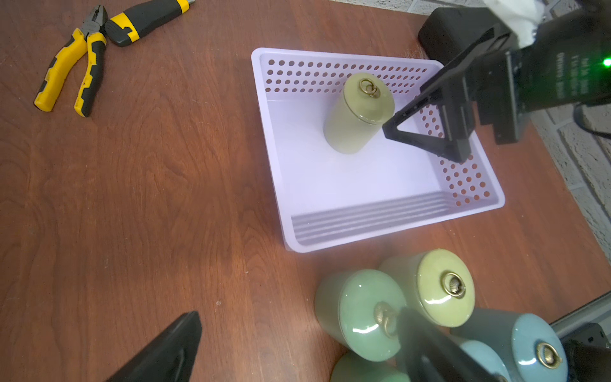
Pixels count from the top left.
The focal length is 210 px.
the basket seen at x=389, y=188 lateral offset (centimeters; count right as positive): 15.1
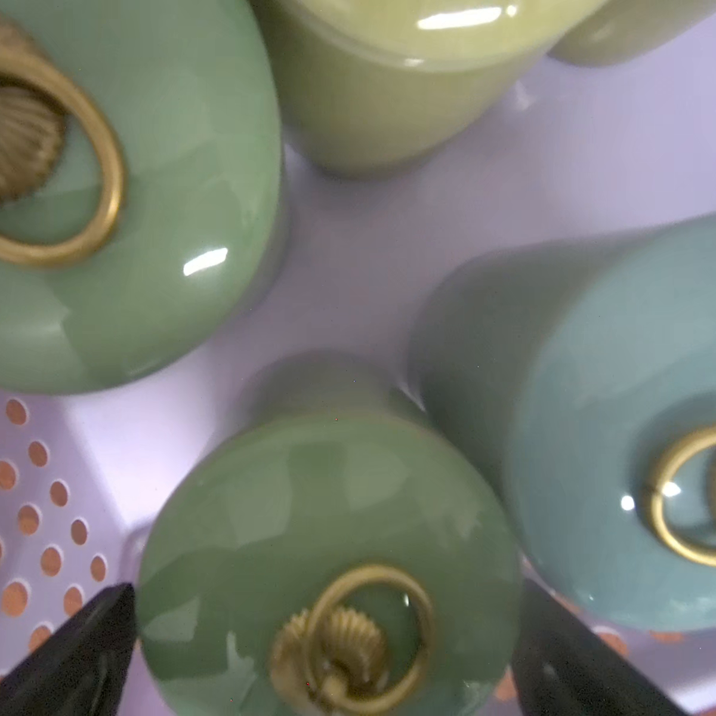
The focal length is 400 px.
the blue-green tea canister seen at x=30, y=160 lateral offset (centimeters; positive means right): -4.2
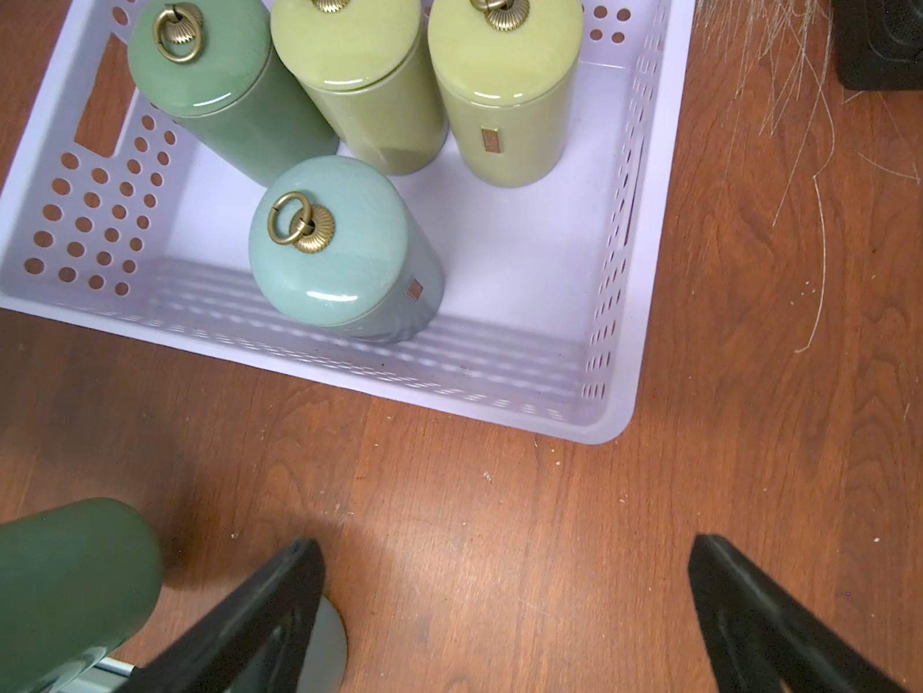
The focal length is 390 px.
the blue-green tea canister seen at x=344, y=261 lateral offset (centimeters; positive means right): -7.8
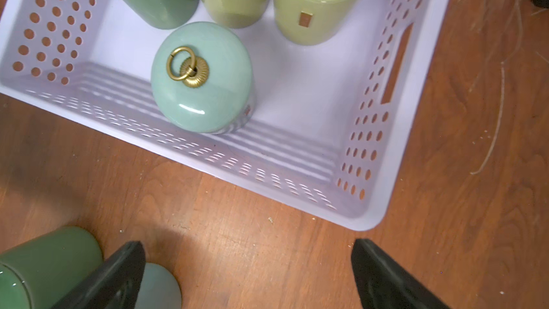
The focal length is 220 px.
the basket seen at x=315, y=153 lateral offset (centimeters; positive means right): 6.8
